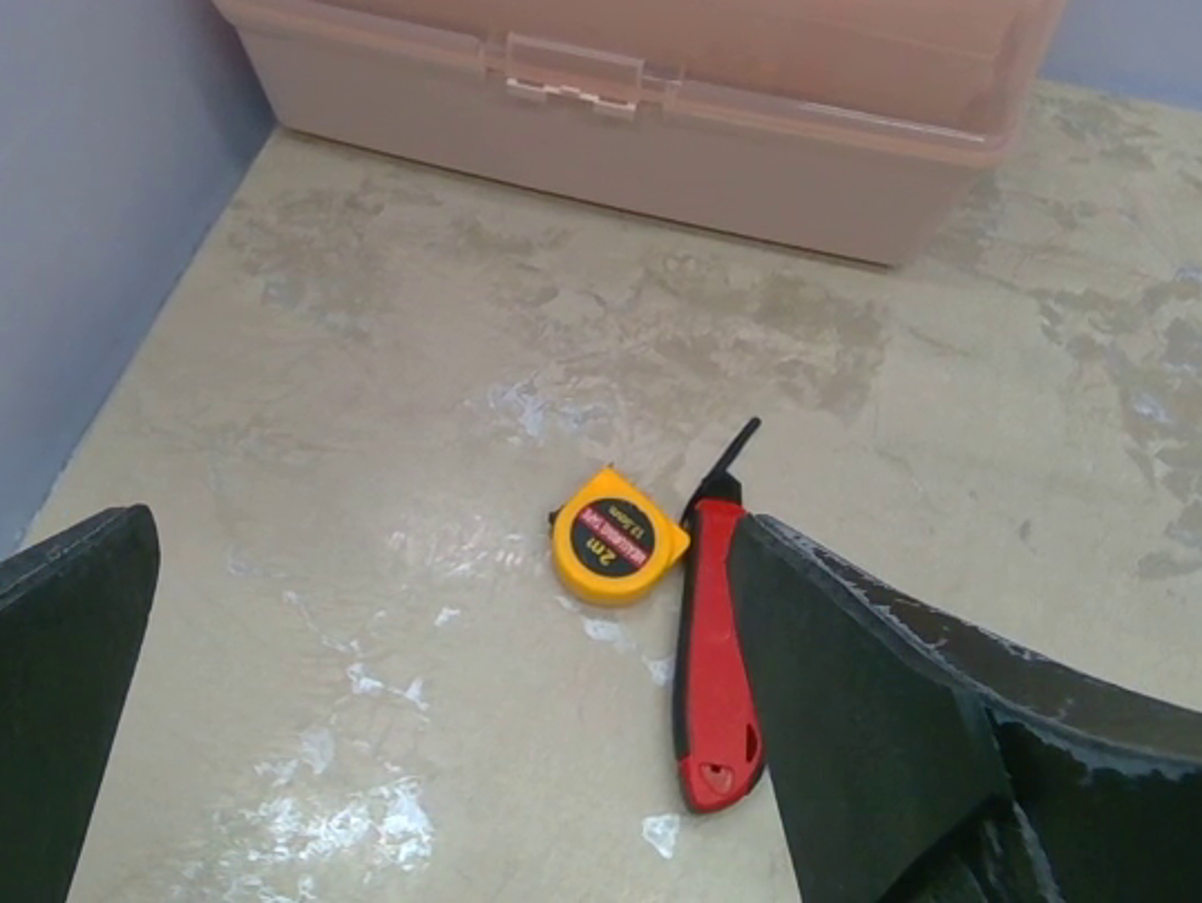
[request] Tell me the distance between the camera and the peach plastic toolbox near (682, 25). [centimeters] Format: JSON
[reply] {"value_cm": 45.3}
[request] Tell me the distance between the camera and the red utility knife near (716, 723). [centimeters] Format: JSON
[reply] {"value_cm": 41.4}
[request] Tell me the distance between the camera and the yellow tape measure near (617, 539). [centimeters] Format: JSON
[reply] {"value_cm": 45.8}
